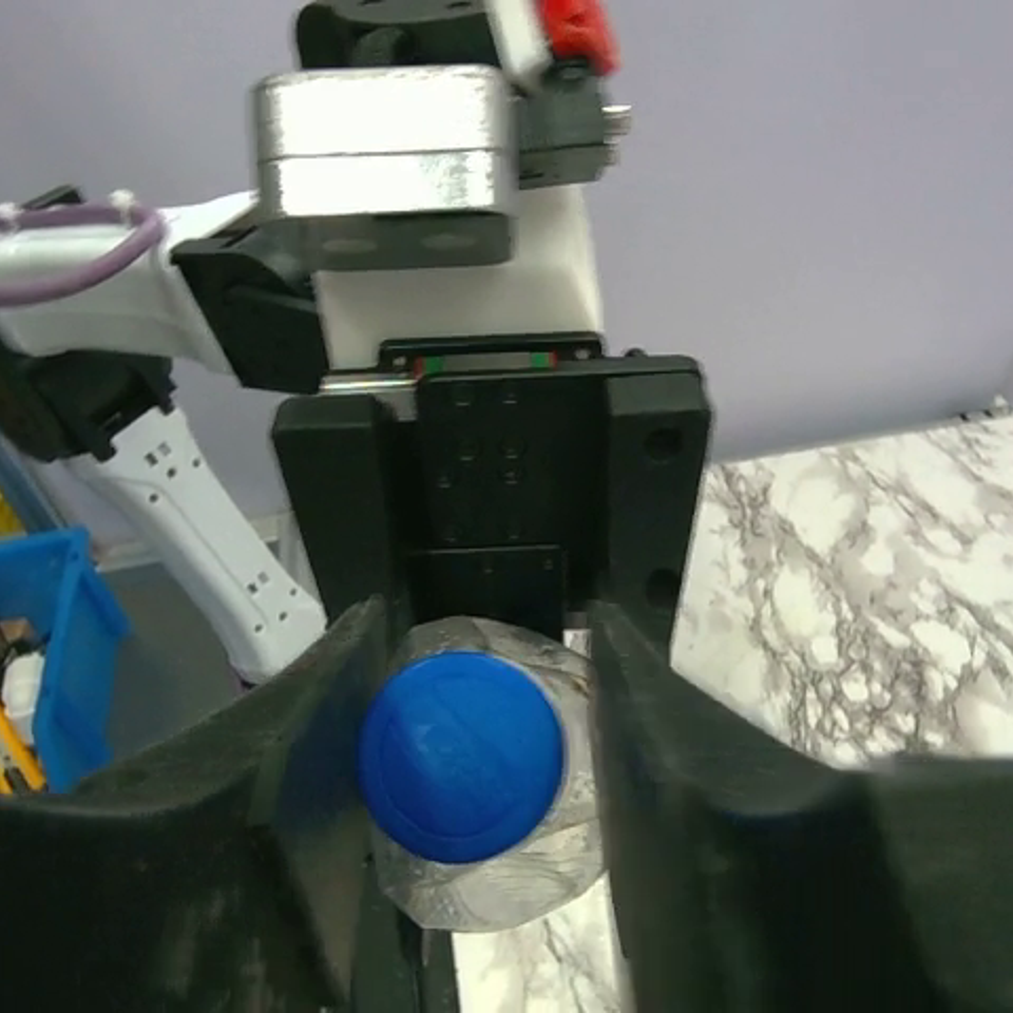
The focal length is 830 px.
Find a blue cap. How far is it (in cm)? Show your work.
Position in the image: (461, 737)
Opposite edges: (462, 653), (462, 862)
Size in pixels = 862 - 653 = 209 px
True size ≈ 2.9 cm
Distance = focal length × true size / size in pixels = 830 × 2.9 / 209 = 11.5 cm
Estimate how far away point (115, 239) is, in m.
0.340
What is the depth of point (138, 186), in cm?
62.2
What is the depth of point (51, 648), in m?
0.635
